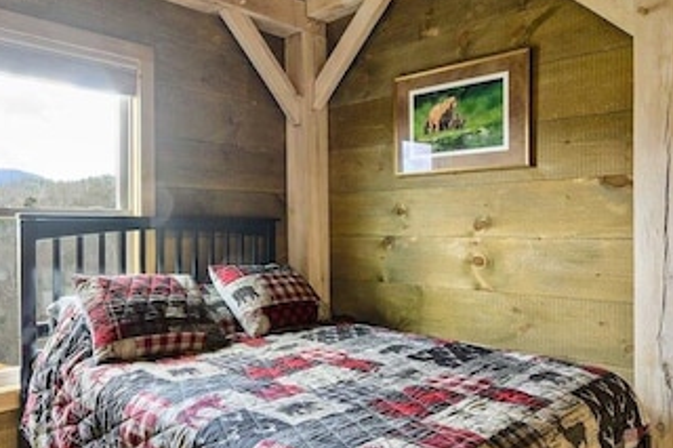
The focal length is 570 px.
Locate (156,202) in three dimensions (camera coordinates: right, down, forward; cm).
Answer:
(-95, -11, 289)

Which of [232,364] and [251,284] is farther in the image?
[251,284]

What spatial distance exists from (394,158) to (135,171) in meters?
1.40

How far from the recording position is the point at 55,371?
84.6 inches

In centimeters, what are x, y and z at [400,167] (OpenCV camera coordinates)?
(33, -31, 318)

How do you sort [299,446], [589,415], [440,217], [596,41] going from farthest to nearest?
[440,217] → [596,41] → [589,415] → [299,446]

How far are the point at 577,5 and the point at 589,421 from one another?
5.75 ft

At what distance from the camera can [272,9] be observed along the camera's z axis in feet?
10.6

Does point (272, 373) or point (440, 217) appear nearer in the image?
point (272, 373)

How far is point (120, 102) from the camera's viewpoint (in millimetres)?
2810

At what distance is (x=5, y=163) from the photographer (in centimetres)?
237

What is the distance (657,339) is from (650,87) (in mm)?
945

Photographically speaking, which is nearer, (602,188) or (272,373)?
(272,373)

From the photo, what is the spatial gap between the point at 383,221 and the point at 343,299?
0.57 metres

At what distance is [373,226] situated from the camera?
3.34m

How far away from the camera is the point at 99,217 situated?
2.62 metres

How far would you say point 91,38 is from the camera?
260 centimetres

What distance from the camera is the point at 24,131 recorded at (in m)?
2.44

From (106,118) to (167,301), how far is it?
105cm

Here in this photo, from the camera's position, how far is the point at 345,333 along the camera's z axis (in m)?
2.68

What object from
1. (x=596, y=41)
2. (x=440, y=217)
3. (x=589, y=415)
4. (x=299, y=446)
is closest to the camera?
(x=299, y=446)

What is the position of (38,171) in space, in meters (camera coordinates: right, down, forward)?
(-1.38, -0.24, 2.49)

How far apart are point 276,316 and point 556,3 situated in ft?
6.20
